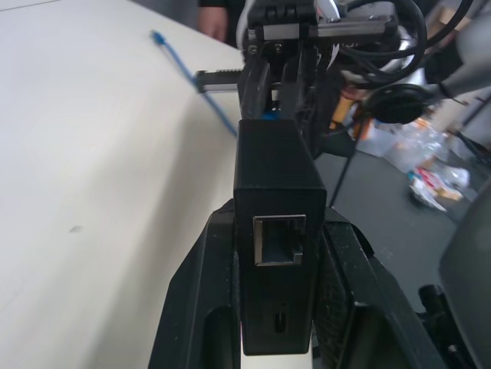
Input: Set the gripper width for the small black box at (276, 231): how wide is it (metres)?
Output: 0.019 metres
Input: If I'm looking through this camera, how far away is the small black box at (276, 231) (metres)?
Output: 0.071 metres
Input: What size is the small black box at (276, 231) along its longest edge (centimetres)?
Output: 7.3 centimetres
